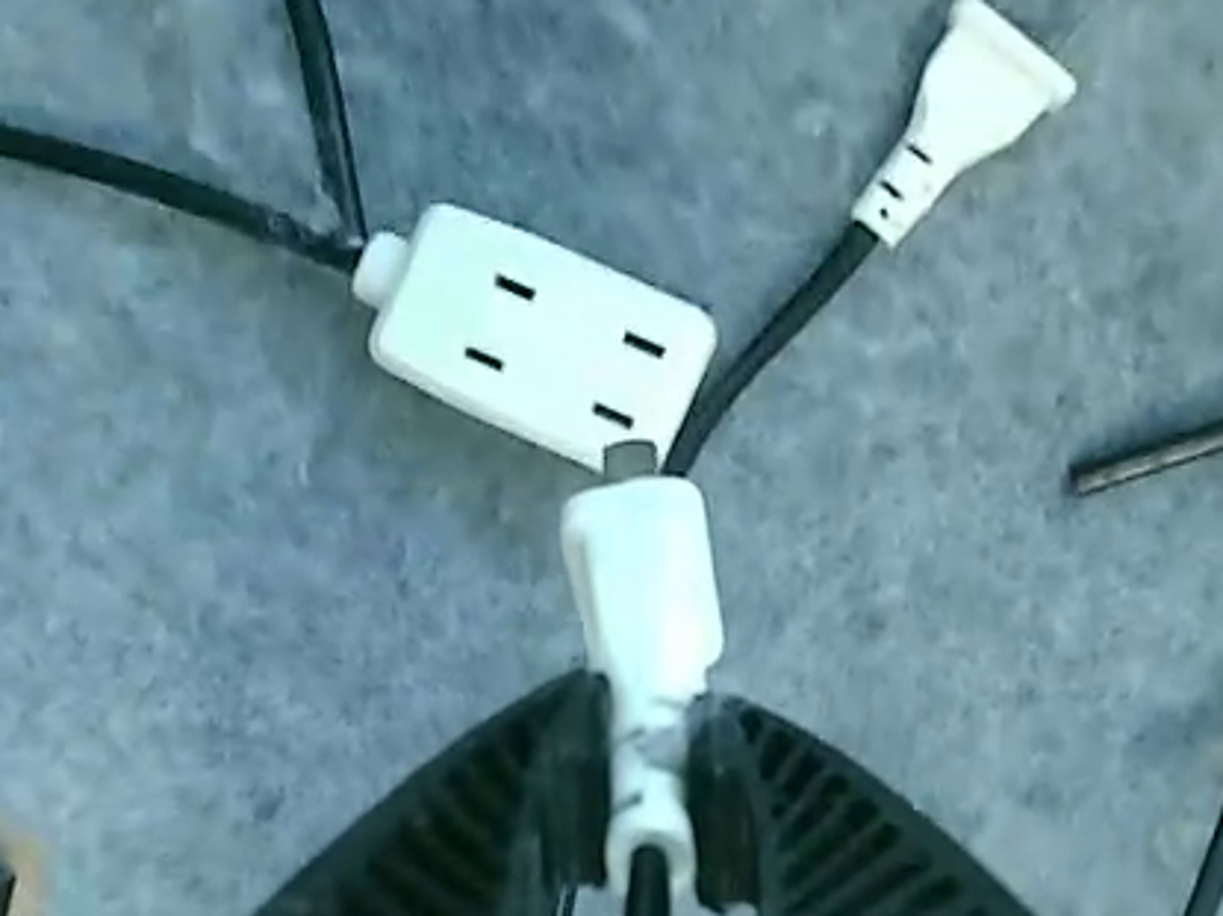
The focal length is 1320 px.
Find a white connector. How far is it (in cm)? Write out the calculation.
Location: (991, 80)
Edges: (873, 229), (1025, 34)
Size in pixels = sqrt((1025 - 873)^2 + (229 - 34)^2) = 247 px
Real size ≈ 3.8 cm
Depth = focal length * real size / size in pixels = 1320 * 3.8 / 247 = 20.3 cm
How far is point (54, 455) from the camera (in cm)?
22.7
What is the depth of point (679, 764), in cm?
13.1
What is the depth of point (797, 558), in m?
0.227
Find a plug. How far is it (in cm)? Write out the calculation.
Location: (537, 340)
Edges: (359, 261), (688, 407)
Size in pixels = sqrt((688 - 359)^2 + (407 - 261)^2) = 360 px
Real size ≈ 5.9 cm
Depth = focal length * real size / size in pixels = 1320 * 5.9 / 360 = 21.6 cm
